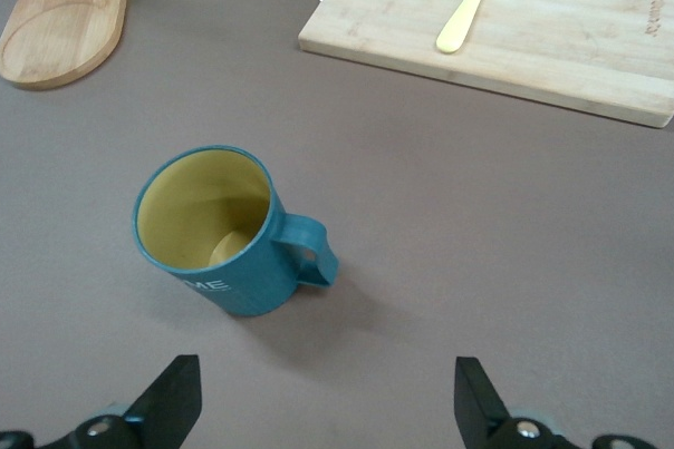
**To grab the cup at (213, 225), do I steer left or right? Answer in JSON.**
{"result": "left"}

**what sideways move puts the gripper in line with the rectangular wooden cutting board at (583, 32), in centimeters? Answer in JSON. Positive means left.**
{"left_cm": -21.1}

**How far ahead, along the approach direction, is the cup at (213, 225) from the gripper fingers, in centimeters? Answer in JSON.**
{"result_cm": 15.2}

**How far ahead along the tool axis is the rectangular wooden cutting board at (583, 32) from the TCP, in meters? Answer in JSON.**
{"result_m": 0.233}

